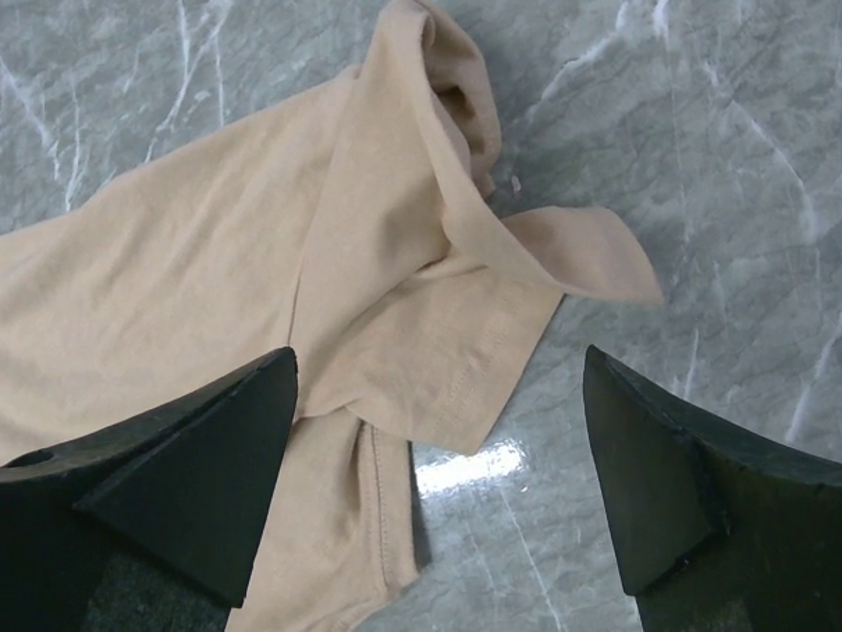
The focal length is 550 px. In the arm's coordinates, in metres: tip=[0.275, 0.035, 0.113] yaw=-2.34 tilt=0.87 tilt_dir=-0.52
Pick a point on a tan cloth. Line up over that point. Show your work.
Tan cloth: pixel (326, 227)
Where the gripper would land: (512, 328)
Gap right in the image ≈ -0.076 m
Gap up in the image ≈ 0.045 m
Image right, in the arm's axes = (cos(yaw), sin(yaw)) = (cos(-2.34), sin(-2.34)) = (-0.696, -0.718)
Image up, in the arm's axes = (-sin(yaw), cos(yaw)) = (0.718, -0.696)
Move = gap right * image right + gap up * image up = -0.076 * (-0.696, -0.718) + 0.045 * (0.718, -0.696) = (0.085, 0.023) m
New position = tip + move = (0.275, 0.035) + (0.085, 0.023) = (0.360, 0.058) m
Distance to move = sqrt(0.085^2 + 0.023^2) = 0.088 m
Already lined up (within 0.02 m)? 0.088 >= 0.02, so no
